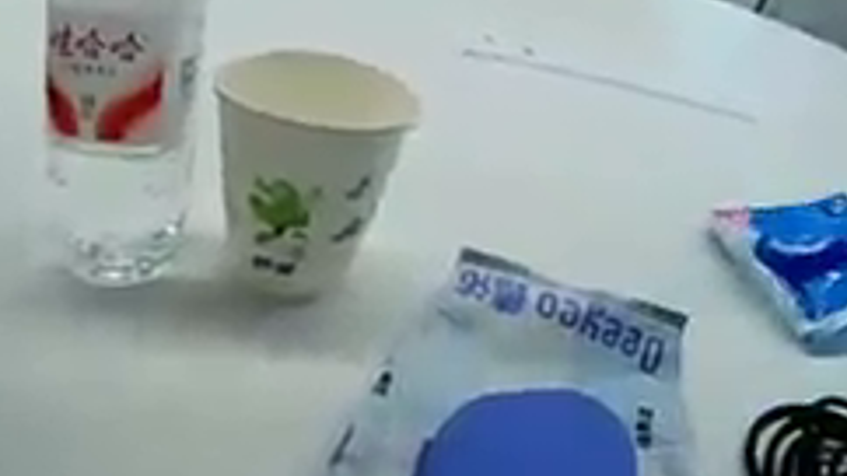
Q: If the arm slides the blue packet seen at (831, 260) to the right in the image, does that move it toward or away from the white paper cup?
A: away from
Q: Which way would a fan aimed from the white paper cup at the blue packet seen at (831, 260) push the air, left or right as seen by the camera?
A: right
